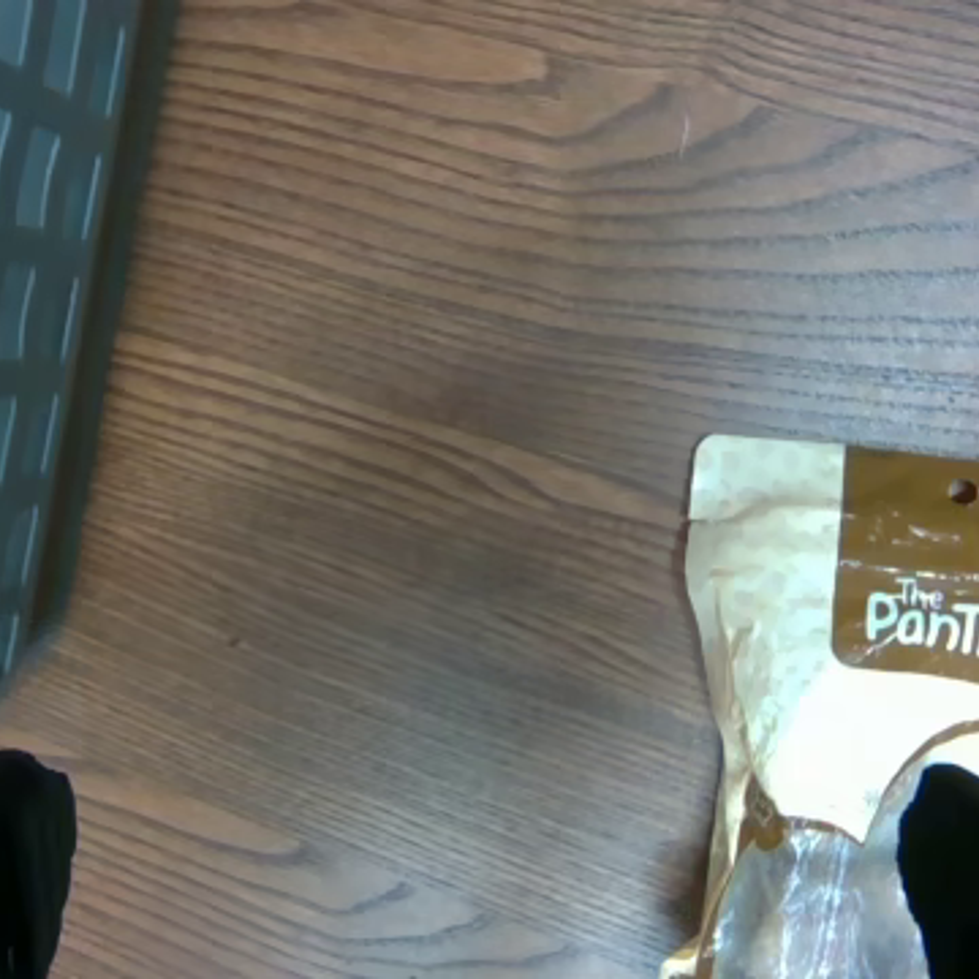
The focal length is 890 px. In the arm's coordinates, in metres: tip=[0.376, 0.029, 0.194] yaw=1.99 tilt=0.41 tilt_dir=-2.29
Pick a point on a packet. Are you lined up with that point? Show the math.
Packet: at (972, 613)
Where the gripper would land: (585, 545)
Offset right in the image ≈ 0.110 m
Offset up in the image ≈ -0.011 m
Image right, in the arm's axes = (cos(yaw), sin(yaw)) = (cos(1.99), sin(1.99)) = (-0.407, 0.913)
Image up, in the arm's axes = (-sin(yaw), cos(yaw)) = (-0.913, -0.407)
Move = offset right × image right + offset up × image up = 0.110 × (-0.407, 0.913) + (-0.011) × (-0.913, -0.407) = (-0.035, 0.105) m
Target = tip + move = (0.376, 0.029) + (-0.035, 0.105) = (0.341, 0.134) m
Distance to move = √((-0.035)² + 0.105²) = 0.111 m
Lined up (within 0.02 m)? 0.111 ≥ 0.02, so no
